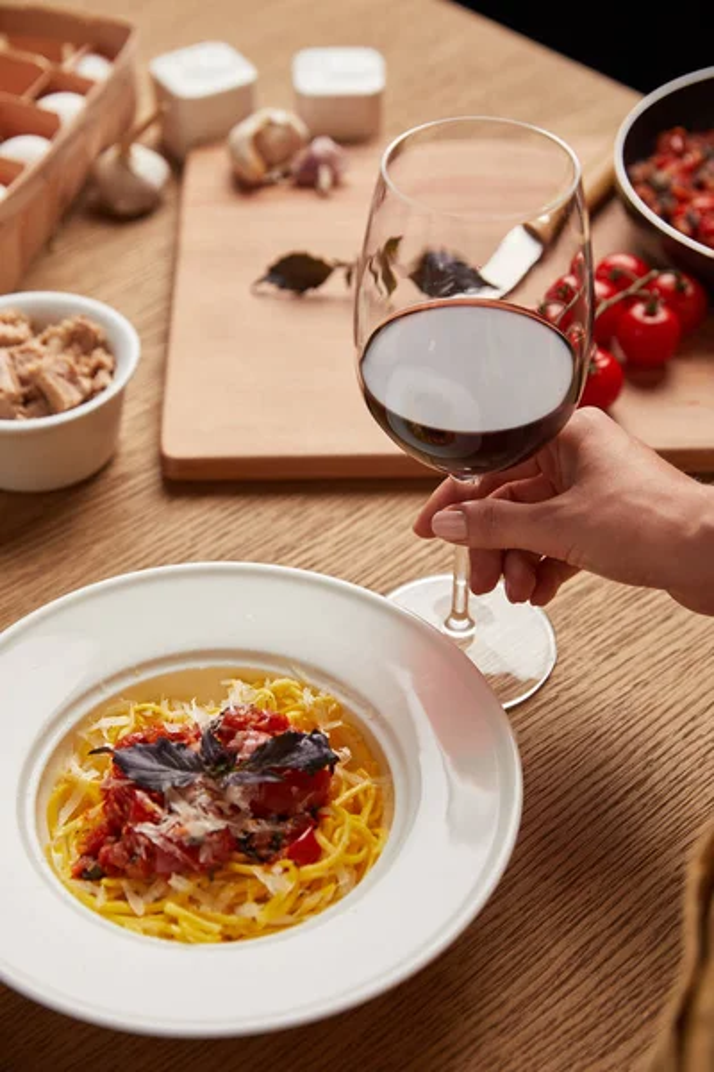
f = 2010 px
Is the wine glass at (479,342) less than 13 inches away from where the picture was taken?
no
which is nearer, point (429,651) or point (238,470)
point (429,651)
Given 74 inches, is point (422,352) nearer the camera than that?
yes
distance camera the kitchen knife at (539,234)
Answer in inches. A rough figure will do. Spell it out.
thirty inches
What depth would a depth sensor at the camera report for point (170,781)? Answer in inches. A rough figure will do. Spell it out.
thirty inches
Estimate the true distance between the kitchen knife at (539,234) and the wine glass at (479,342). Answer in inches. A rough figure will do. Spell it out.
two inches
